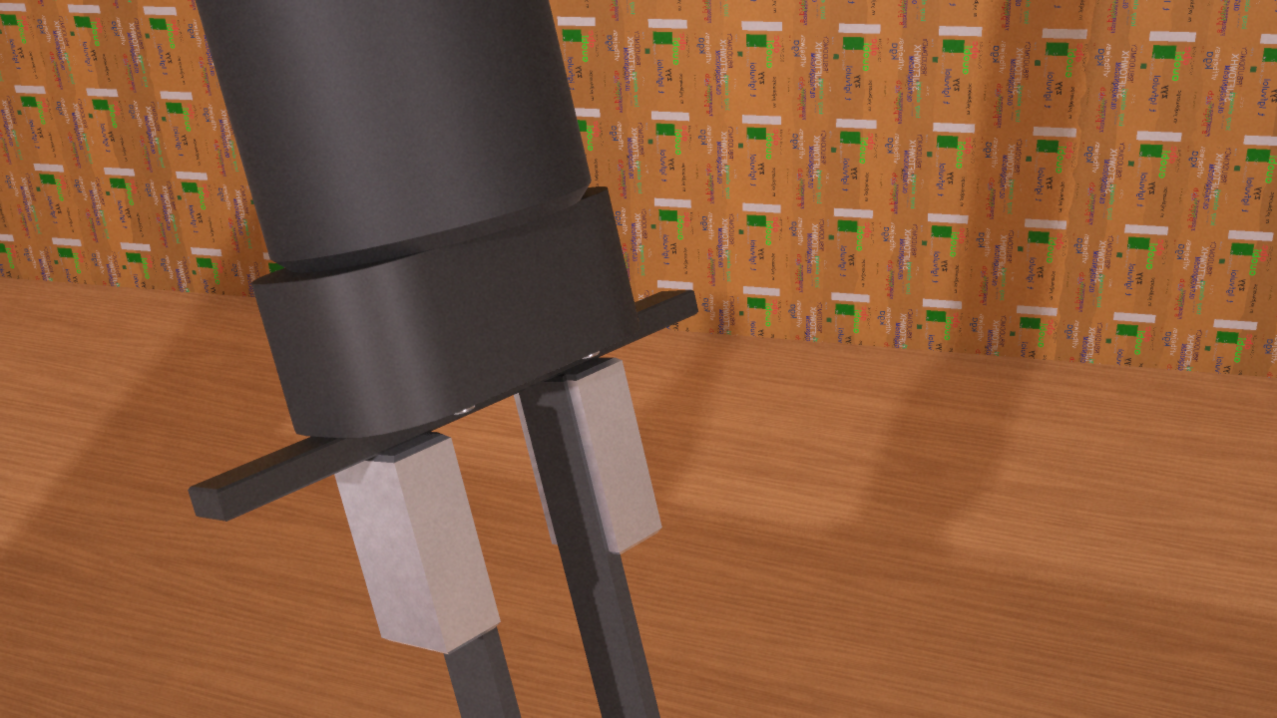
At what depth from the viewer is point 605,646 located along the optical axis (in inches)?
12.44

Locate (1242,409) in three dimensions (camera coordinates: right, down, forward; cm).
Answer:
(101.3, 8.5, 236.8)

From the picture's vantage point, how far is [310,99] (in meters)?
0.248

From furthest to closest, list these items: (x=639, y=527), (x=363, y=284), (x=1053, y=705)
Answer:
(x=1053, y=705)
(x=639, y=527)
(x=363, y=284)

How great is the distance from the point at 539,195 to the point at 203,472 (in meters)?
2.180

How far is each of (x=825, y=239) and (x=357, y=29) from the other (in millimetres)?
2350

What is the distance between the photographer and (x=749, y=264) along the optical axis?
2616 mm

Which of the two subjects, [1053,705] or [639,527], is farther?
[1053,705]

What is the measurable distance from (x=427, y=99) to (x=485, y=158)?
0.57 inches

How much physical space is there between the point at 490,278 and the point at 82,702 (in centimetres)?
175.6

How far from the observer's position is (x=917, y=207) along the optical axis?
248.5 centimetres

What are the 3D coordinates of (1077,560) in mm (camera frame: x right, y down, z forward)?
(624, 287, 2006)

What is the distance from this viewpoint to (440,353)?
0.257 m

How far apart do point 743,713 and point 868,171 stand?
3.588ft

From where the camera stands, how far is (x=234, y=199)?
283.6cm

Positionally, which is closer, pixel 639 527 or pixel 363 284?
pixel 363 284

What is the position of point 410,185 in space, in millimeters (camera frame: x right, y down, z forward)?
(-40, -31, 249)

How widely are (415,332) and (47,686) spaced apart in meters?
1.805

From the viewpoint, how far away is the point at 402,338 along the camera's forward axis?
0.253 meters

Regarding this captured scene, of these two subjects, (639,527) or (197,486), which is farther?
(639,527)

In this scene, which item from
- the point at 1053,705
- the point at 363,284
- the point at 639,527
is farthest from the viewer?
the point at 1053,705

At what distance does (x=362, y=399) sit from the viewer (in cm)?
25.6

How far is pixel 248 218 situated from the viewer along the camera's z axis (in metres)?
2.848
